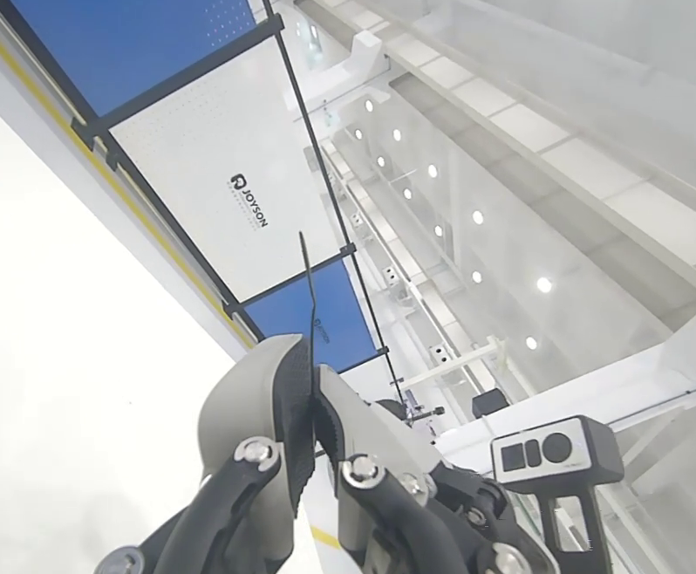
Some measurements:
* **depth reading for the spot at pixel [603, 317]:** 5.17 m
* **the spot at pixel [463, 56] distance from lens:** 6.84 m
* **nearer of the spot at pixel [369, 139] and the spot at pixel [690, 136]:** the spot at pixel [690, 136]
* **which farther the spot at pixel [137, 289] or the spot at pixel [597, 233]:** the spot at pixel [597, 233]
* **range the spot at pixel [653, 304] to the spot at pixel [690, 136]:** 1.67 m
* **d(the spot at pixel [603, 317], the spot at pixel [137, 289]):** 5.83 m
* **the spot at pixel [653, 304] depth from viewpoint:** 4.72 m
